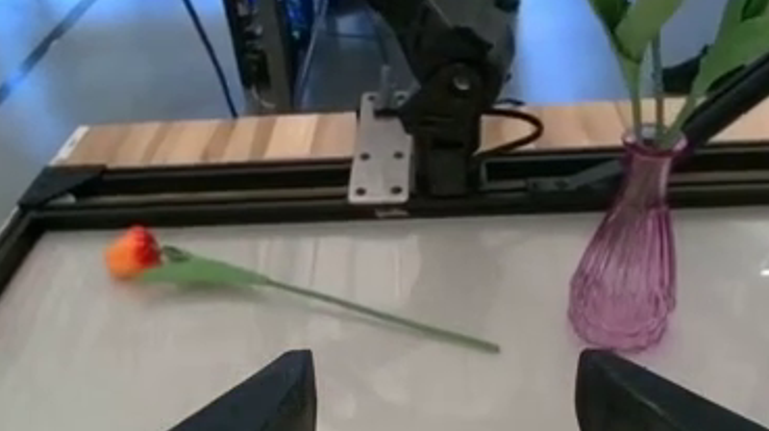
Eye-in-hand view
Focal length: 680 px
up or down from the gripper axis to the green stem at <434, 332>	Down.
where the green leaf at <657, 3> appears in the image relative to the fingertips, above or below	Above.
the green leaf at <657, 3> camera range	11.8 inches.
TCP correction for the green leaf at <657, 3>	Right by 4.4 inches; up by 2.5 inches.
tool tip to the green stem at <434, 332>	14.4 inches.
